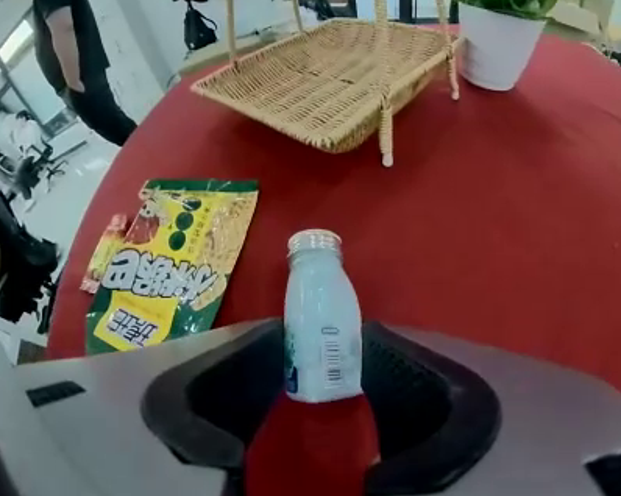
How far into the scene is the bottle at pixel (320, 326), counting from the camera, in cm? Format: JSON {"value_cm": 9.7}
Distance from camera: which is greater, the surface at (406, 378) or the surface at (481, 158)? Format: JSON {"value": "surface at (481, 158)"}
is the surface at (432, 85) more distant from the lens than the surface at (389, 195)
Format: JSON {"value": true}
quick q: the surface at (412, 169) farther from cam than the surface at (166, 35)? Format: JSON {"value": false}
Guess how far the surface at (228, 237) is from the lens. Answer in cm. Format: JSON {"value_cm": 16.8}
